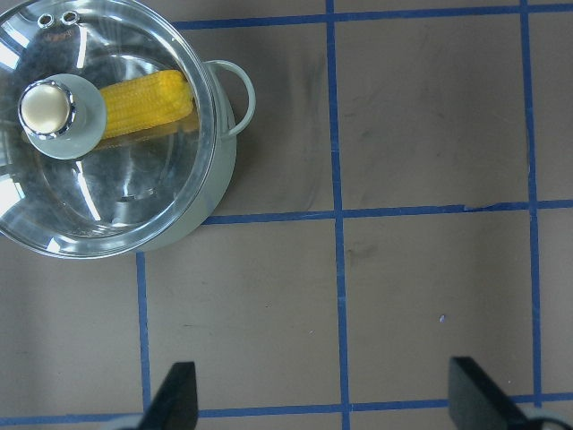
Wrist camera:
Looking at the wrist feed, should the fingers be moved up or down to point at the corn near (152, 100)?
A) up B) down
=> A)
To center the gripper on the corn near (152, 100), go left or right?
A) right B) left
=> B)
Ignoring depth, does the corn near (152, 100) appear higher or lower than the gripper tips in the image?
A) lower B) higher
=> B)
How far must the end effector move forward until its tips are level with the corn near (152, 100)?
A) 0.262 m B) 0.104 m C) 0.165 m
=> A)
